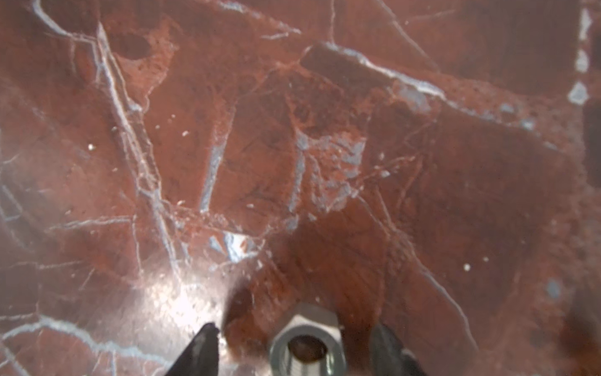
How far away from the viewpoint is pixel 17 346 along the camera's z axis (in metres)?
0.11

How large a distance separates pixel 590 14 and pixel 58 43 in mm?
183

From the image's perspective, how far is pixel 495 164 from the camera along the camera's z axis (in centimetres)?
9.4

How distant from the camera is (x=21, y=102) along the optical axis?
0.10m

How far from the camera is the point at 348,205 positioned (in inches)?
3.86

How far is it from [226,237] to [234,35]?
0.07m

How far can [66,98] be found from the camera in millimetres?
103

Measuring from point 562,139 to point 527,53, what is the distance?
2.8 centimetres

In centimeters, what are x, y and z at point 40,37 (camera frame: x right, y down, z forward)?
(-9.9, -5.3, 10.2)

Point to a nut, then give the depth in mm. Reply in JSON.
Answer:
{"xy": [306, 356], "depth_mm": 102}

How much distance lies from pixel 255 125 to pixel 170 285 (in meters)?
0.06

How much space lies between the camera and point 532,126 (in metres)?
0.09

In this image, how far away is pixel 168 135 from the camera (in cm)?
10.1

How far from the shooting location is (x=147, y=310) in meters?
0.11

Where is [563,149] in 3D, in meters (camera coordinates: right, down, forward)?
(0.084, -0.012, 0.092)
